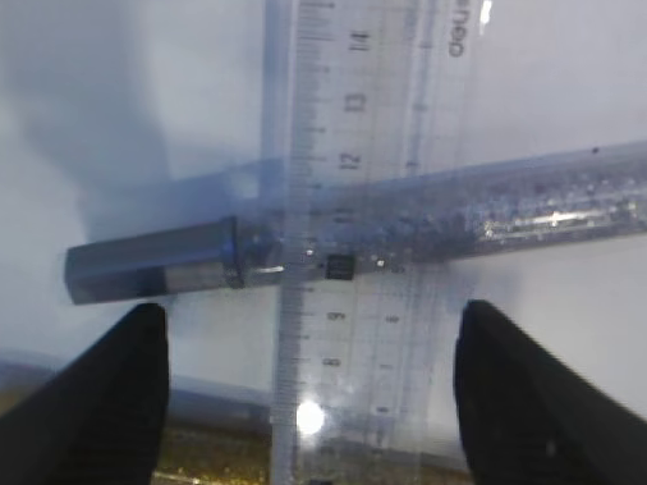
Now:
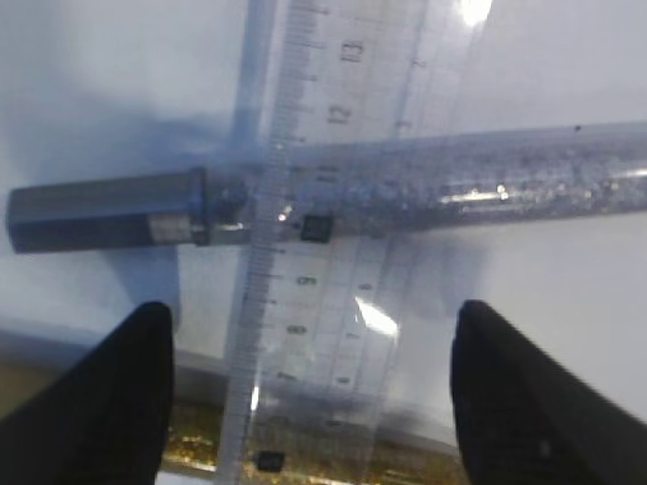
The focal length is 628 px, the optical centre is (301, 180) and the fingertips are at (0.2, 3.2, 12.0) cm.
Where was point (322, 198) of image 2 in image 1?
[343, 238]
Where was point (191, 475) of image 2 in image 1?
out of view
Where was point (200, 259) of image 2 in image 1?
[241, 301]
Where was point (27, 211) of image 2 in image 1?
[82, 266]
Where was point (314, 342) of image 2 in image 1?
[350, 374]
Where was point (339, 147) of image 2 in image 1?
[353, 190]
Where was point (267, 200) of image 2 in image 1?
[291, 243]
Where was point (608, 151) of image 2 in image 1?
[622, 173]
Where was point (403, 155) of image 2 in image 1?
[415, 192]
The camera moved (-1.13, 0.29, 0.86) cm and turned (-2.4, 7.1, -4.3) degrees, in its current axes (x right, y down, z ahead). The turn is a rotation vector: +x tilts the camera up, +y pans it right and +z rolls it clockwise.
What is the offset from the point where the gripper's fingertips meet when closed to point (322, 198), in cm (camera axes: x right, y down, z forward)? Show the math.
Same point in image 1: (343, 238)
Lens distortion: small
Without the rotation = (343, 238) rotated by (2.4, -7.1, 4.3) degrees = (262, 212)
Disparity in x = 262 - 322 = -60 px
Pixels from centre = 262 - 301 = -39 px
Depth = (focal length × move right - pixels from centre × move ahead) / disparity = (628 × (-1.13) - (-39) × 0.86) / (-60) = (-709.64 - (-33.54)) / (-60) = -676.1 / (-60) = 11.3 cm
Right of the camera = (x - centre x) × depth / focal length = (322 - 301) × 11.3 / 628 = 0.4 cm
Down from the camera = (y - centre y) × depth / focal length = (198 - 180) × 11.3 / 628 = 0.3 cm
Offset = (right, down, depth) - fingertips = (0.4, 0.3, 11.3) - (0.2, 3.2, 12.0) = (0.2, -2.9, -0.7) cm
Between the fingers? no
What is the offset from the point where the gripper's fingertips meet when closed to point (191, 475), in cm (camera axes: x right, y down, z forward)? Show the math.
Same point in image 1: out of view, so can't triangulate
Estimated depth ≈ 12.6 cm
Right of the camera = (x - centre x) × depth / focal length = (191 - 301) × 12.6 / 628 = -2.2 cm
Down from the camera = (y - centre y) × depth / focal length = (475 - 180) × 12.6 / 628 = 5.9 cm
Offset = (right, down, depth) - fingertips = (-2.2, 5.9, 12.6) - (0.2, 3.2, 12.0) = (-2.4, 2.7, 0.6) cm
Between the fingers? no
